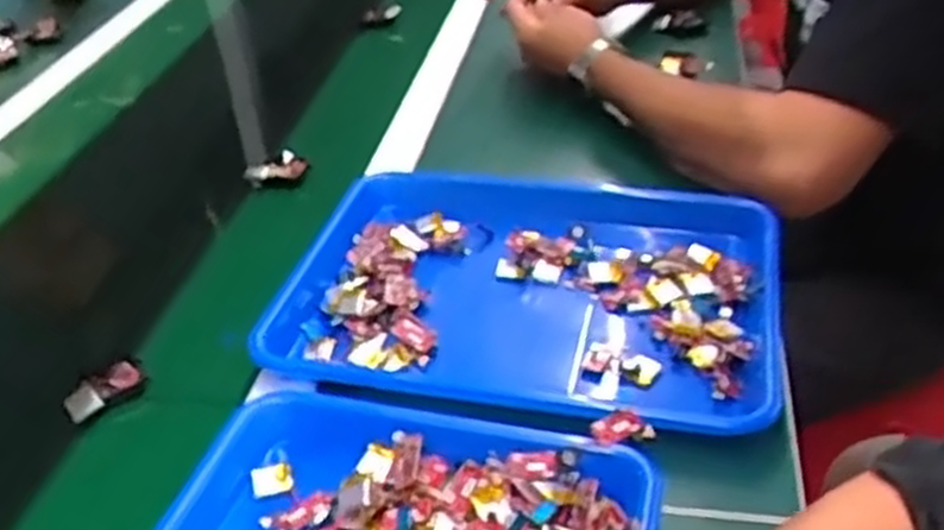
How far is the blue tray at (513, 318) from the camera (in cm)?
67.2
